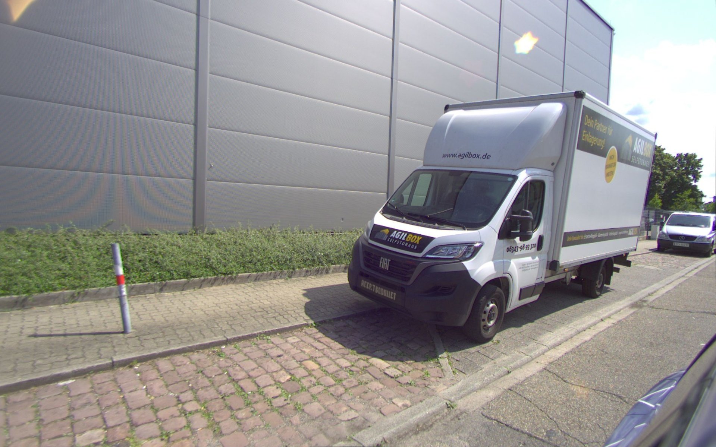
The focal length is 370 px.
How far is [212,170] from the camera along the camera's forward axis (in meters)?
7.31

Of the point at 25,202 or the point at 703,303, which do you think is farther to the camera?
the point at 703,303

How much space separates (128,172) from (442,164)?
534cm

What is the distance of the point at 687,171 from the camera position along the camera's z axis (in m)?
56.7

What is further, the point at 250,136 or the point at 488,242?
the point at 250,136

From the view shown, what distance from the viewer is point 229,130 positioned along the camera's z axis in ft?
24.5

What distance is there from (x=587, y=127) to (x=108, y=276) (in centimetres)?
689

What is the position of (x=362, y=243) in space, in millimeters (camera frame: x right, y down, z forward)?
(129, 326, 5064)

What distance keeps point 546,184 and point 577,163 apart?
0.58 metres

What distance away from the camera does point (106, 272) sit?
5220 mm

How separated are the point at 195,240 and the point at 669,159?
72.7 metres

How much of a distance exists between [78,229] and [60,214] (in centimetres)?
33

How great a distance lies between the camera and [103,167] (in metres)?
6.23

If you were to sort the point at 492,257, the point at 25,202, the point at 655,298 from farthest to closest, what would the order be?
the point at 655,298, the point at 25,202, the point at 492,257

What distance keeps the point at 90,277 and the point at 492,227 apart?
5164mm

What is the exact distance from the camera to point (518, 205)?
4477mm

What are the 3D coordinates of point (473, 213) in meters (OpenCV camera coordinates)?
(1.46, -0.07, 4.48)

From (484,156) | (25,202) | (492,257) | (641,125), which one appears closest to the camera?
(492,257)

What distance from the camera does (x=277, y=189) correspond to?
8.12 m

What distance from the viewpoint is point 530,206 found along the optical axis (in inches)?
204

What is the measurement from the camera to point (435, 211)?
4.99 meters

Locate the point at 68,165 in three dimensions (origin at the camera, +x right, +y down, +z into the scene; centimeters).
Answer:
(-457, -83, 594)

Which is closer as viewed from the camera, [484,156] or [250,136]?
[484,156]
